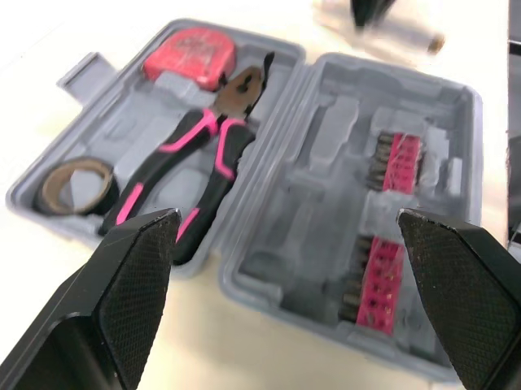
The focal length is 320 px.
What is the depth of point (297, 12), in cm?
31.8
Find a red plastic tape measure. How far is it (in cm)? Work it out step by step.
Location: (199, 53)
Endpoints: (156, 49), (234, 64)
Apparent span = √((234 − 156)² + (64 − 49)²) = 79 px
True span ≈ 6.0 cm
Distance from the camera = focal length × true span / apparent span = 320 × 6.0 / 79 = 24.3 cm
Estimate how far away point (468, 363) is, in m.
0.068
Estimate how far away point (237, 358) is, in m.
0.150
